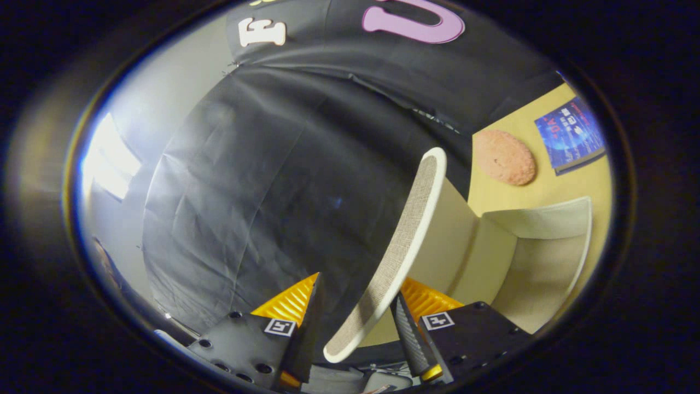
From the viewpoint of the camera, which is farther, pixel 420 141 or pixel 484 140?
pixel 420 141

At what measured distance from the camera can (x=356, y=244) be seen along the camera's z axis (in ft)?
1.97

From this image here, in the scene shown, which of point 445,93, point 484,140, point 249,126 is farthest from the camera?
point 249,126

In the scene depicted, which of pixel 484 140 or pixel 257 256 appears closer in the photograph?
pixel 484 140

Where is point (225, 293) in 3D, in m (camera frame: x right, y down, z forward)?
(-0.566, 0.447, 0.534)

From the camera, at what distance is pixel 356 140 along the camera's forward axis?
1.928ft

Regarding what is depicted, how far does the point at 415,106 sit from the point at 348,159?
15.61 inches

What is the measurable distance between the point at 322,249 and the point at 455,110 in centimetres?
80.5

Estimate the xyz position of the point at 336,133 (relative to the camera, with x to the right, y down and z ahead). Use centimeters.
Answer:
(-6.2, -28.1, 58.2)

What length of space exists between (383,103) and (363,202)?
445mm

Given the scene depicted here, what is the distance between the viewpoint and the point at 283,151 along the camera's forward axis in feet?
1.92

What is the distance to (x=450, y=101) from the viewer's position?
0.52m

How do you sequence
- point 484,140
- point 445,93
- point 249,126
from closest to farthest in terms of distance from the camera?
point 484,140
point 445,93
point 249,126

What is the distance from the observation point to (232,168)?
567mm

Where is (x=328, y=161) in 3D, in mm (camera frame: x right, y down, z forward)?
(-88, -166, 593)

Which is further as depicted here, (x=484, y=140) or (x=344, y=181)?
(x=344, y=181)

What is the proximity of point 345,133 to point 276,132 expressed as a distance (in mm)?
261

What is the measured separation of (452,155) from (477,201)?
9.64 inches

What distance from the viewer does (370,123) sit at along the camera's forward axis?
23.23 inches

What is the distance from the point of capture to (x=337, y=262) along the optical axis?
594 millimetres

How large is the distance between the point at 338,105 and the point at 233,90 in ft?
1.94

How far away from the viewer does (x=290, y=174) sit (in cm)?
59.2

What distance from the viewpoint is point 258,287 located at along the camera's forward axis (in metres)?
0.56
